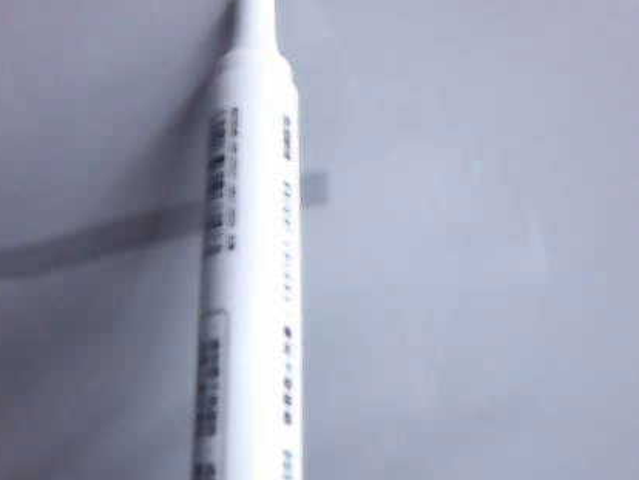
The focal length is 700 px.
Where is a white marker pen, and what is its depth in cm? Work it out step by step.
Pixel: (247, 314)
Edge pixels: (201, 309), (301, 314)
Size in the image = √((301 − 201)² + (314 − 309)²) = 100 px
True size ≈ 1.5 cm
Distance from the camera = focal length × true size ÷ size in the image = 700 × 1.5 ÷ 100 = 10.5 cm
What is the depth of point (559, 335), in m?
0.17
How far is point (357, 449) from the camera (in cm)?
19.4
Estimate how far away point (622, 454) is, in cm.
19.0
